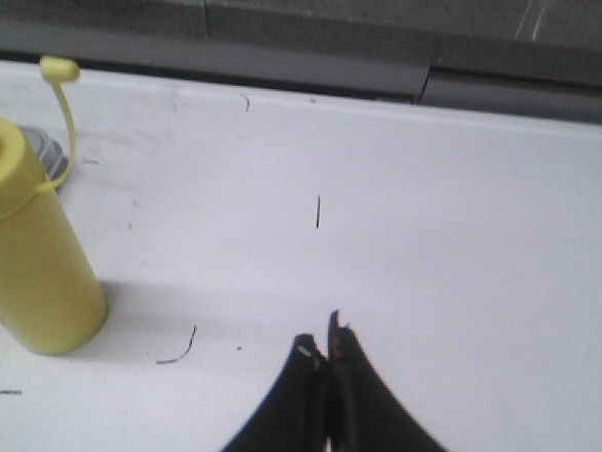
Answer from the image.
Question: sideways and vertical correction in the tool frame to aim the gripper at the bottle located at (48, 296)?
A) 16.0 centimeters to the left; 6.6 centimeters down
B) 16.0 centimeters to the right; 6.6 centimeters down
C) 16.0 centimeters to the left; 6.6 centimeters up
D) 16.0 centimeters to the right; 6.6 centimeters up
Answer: A

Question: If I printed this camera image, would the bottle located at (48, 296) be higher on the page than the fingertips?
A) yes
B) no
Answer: A

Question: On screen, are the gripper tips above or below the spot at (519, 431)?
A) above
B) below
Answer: A

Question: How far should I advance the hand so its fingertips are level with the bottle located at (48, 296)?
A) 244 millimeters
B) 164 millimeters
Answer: B

